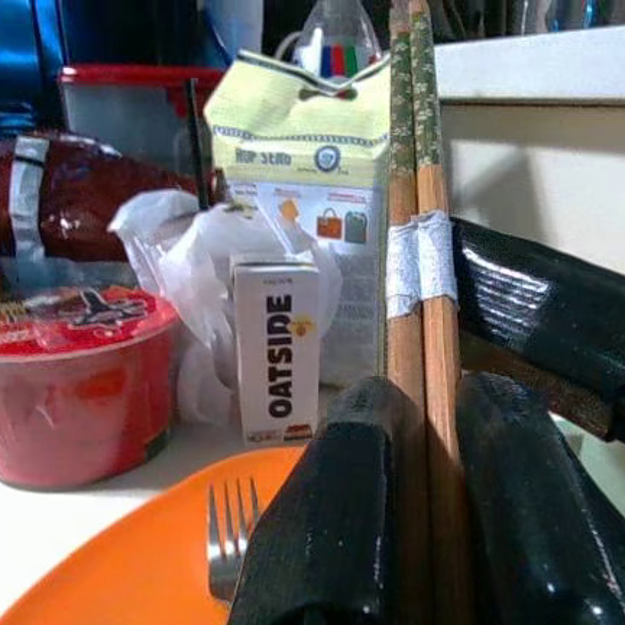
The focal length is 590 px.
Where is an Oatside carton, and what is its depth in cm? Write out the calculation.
Pixel: (275, 347)
Edges: (236, 350), (320, 348)
Span in the image = sqrt((320 - 236)^2 + (350 - 348)^2) = 84 px
True span: about 4.7 cm
Depth = focal length * true span / span in the image = 590 * 4.7 / 84 = 33.0 cm
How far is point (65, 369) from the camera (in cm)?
28.8
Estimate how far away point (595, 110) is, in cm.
36.4
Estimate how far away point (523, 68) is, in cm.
36.4
